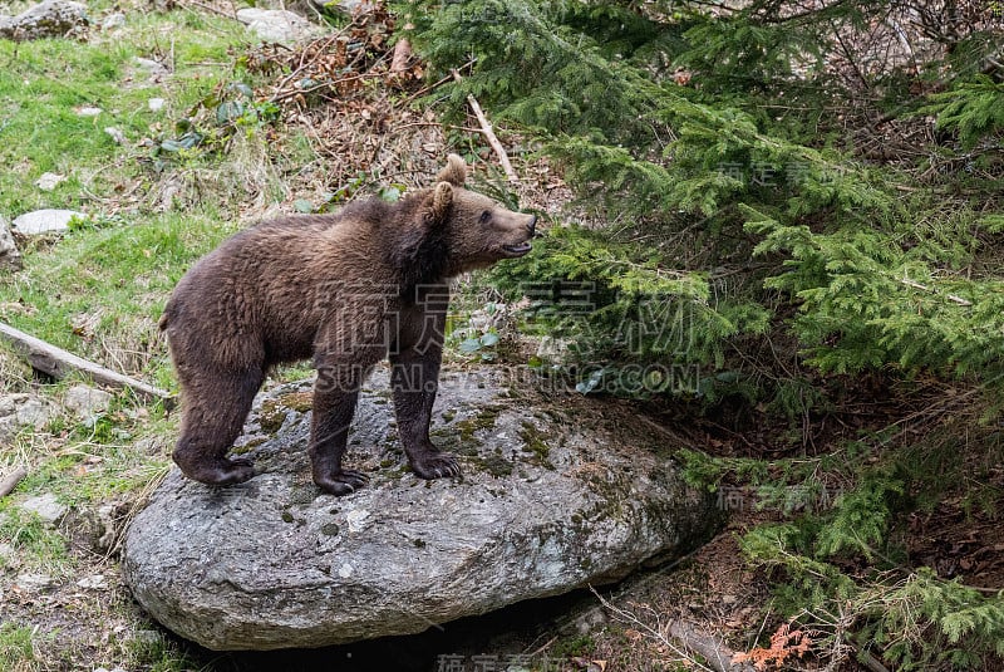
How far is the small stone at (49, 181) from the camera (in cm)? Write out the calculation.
Edge pixels: (36, 180), (66, 180)
Real span ~ 33.1 cm
Apparent span = 66 - 36 = 30 px
Focal length ~ 920 px
Distance from the camera = focal length * real span / apparent span = 920 * 33.1 / 30 = 1015.1 cm
